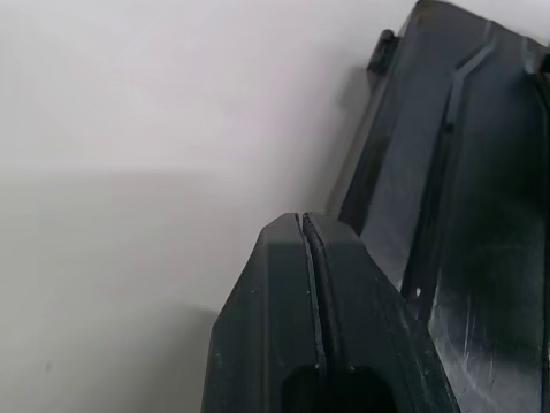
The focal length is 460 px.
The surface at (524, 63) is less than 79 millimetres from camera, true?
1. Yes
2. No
2
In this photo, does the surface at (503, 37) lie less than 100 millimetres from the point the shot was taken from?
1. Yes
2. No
2
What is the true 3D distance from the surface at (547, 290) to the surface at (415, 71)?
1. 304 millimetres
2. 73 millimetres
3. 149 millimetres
2
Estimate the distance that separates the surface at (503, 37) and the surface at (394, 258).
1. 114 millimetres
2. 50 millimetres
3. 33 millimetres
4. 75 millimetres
1
